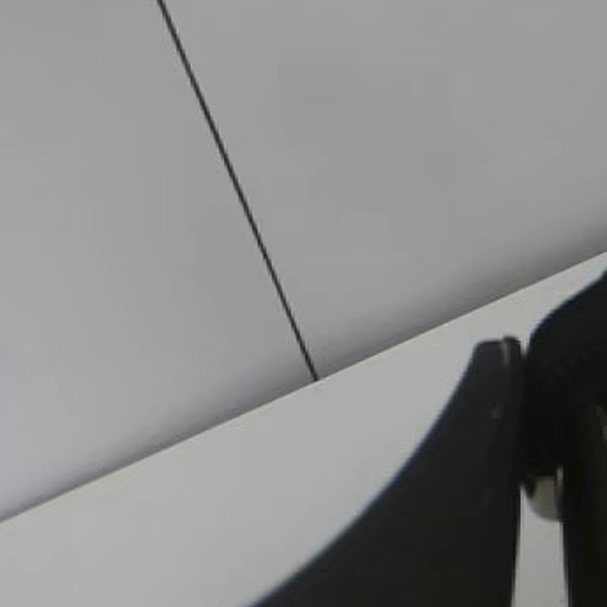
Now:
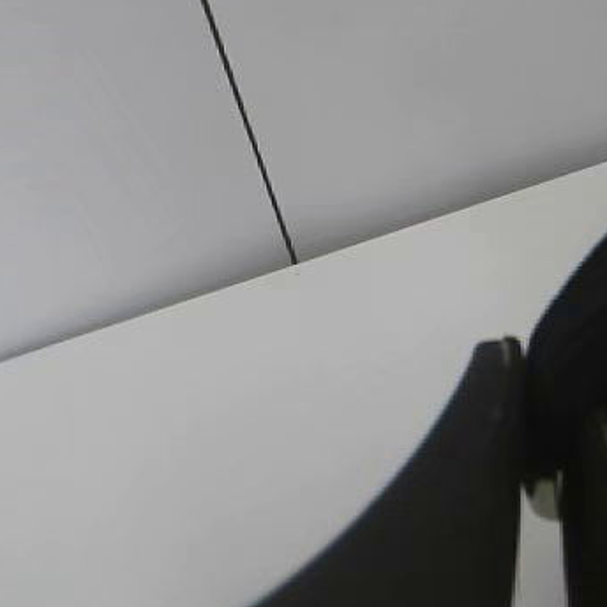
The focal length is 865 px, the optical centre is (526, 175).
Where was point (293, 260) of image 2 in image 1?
[314, 377]
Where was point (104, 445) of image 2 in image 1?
[142, 580]
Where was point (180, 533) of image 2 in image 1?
out of view
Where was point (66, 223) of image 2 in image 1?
[94, 362]
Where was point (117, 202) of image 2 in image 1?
[141, 337]
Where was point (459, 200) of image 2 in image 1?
[470, 301]
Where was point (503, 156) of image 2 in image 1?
[509, 254]
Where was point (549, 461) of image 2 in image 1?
on the gripper
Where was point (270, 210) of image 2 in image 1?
[287, 327]
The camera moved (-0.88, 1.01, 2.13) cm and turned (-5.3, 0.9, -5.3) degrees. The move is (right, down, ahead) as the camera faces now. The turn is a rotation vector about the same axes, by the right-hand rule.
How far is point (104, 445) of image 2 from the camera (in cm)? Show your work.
Same point in image 1: (142, 580)
Lens distortion: small
Without the rotation = (142, 580) rotated by (5.3, -0.9, 5.3) degrees = (109, 453)
Parallax in y = 453 − 445 = 8 px, too small to triangulate
Depth ≈ 40.1 cm
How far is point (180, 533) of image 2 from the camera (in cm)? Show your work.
Same point in image 1: out of view, so can't triangulate
Depth ≈ 36.1 cm
